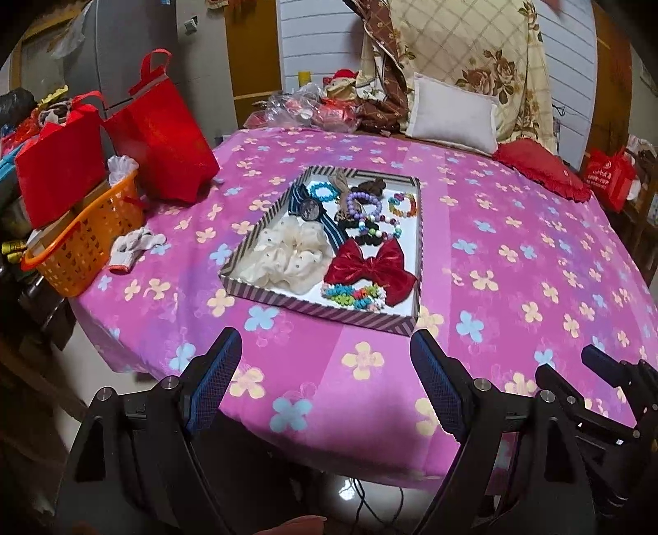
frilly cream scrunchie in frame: yes
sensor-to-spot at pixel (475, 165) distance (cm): 62.8
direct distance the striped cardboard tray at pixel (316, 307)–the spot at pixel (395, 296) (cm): 8.9
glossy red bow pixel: (370, 268)
